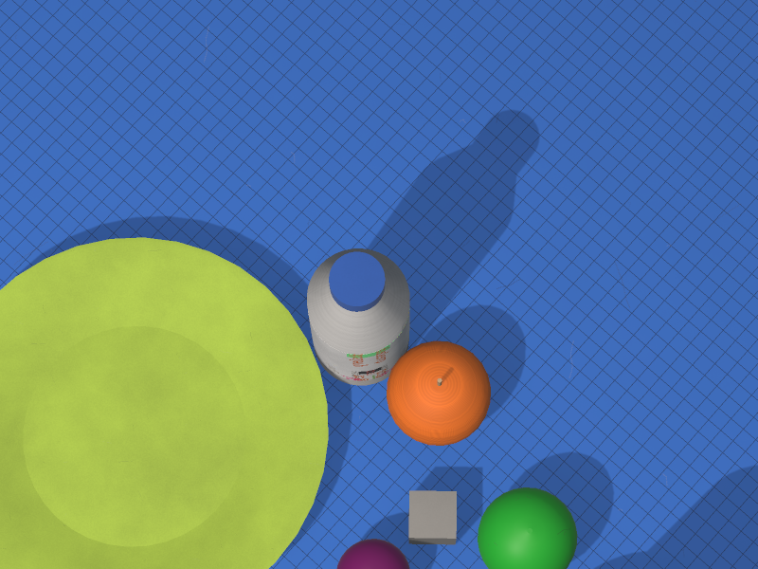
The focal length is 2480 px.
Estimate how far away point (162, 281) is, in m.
1.463
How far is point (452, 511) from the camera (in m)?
1.417
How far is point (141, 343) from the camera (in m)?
1.465
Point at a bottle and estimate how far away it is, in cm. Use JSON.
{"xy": [359, 316], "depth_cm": 134.0}
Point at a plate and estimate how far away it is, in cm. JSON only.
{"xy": [153, 412], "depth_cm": 145.5}
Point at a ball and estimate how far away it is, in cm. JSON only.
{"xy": [527, 531], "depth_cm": 138.4}
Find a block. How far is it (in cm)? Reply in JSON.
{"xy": [432, 517], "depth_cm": 141.6}
